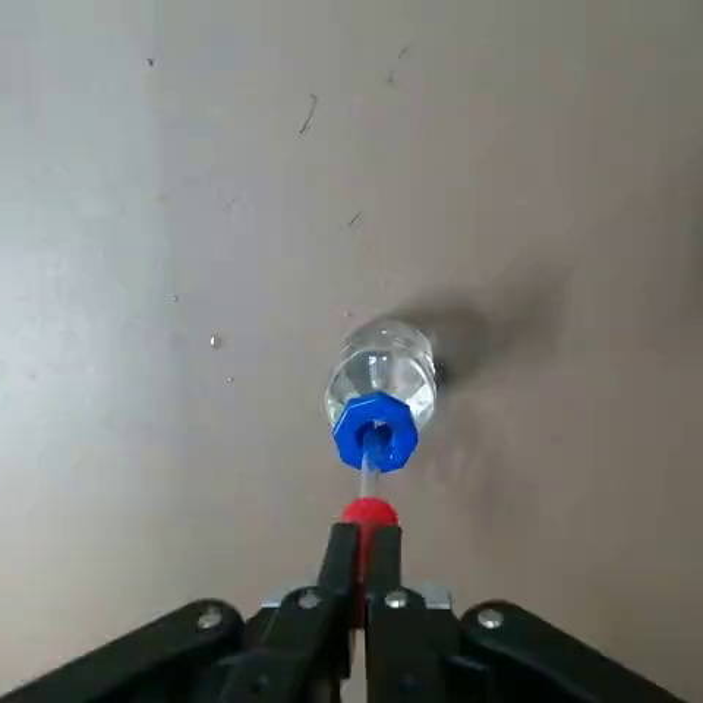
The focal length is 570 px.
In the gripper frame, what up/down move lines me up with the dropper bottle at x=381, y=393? Move 27 mm up.
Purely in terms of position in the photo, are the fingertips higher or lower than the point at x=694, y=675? The fingertips are higher in the photo.
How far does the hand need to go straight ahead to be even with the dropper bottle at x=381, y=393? 93 mm more.
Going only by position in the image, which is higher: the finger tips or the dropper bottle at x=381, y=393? In the image, the dropper bottle at x=381, y=393 appears higher than the finger tips.
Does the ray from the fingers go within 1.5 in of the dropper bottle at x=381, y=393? Yes
